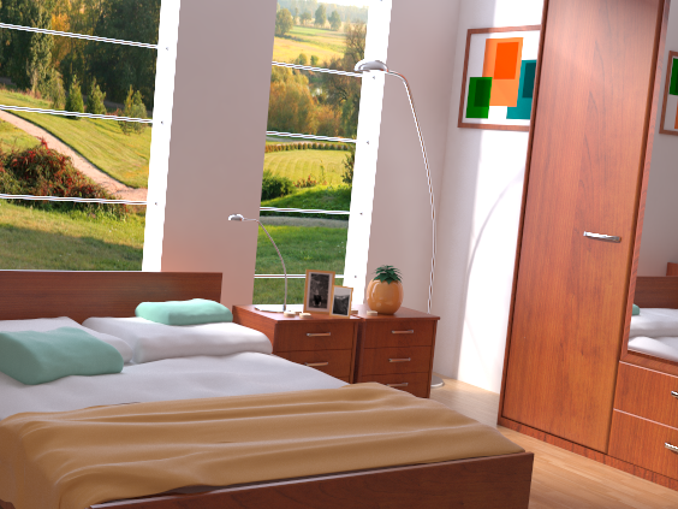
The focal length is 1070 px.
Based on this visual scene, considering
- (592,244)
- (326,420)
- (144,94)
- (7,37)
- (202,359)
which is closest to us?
(326,420)

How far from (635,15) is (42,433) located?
280cm

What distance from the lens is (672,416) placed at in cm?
406

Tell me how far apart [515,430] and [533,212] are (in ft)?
3.15

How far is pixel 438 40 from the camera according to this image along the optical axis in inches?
223

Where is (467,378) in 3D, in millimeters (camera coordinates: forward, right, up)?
(5637, 674, -654)

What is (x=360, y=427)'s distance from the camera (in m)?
3.24

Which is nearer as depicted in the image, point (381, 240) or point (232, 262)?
point (232, 262)

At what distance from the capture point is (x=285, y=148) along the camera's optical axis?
729 centimetres

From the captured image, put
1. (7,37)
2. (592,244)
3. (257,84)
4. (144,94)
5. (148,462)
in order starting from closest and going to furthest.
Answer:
(148,462) → (592,244) → (257,84) → (7,37) → (144,94)

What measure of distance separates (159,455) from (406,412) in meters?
0.93

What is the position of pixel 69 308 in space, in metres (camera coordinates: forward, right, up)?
(4.40, -1.12, -0.22)

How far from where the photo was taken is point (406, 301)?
579cm

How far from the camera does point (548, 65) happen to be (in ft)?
15.1

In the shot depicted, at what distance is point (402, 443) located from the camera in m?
3.10

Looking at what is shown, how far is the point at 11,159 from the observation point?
6.52 m

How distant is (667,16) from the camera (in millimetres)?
4107

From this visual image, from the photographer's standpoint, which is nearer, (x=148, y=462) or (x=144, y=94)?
(x=148, y=462)

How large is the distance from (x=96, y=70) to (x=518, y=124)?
2.84 m

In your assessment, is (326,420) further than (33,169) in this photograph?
No

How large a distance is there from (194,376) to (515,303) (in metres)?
1.65

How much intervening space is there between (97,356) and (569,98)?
2222mm

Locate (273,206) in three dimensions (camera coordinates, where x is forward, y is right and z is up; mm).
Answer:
(7311, -451, 329)
